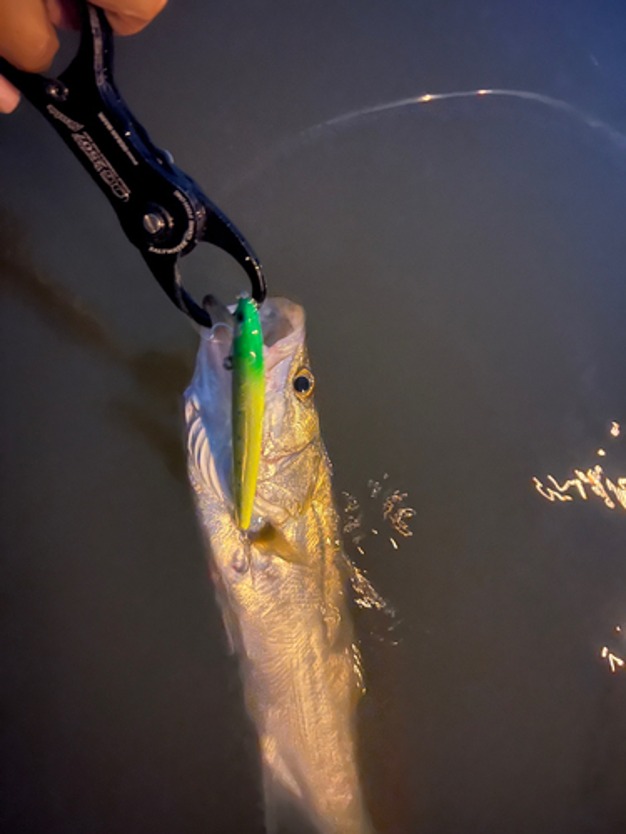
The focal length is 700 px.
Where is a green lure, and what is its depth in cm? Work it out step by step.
Location: (246, 407)
Edges: (244, 529), (249, 299)
Size in the image = √((249 - 244)² + (529 - 299)²) = 230 px
Physical size ≈ 11.5 cm
Depth = focal length × physical size / size in the image = 700 × 11.5 / 230 = 35.0 cm
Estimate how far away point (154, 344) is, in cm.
50.9
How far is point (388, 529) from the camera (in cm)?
51.9
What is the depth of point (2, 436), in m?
0.497
